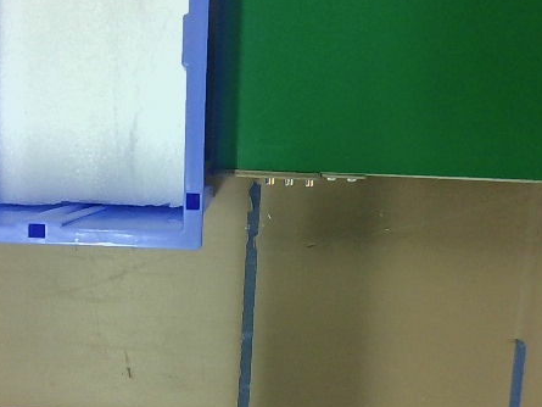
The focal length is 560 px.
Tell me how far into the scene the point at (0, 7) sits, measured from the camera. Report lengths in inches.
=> 16.8 in
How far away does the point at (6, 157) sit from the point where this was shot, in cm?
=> 43.1 cm
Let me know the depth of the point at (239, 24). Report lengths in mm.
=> 399 mm
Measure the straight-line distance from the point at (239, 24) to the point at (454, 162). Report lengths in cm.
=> 17.9 cm
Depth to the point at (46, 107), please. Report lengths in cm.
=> 43.2 cm
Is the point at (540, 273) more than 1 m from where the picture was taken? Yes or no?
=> No
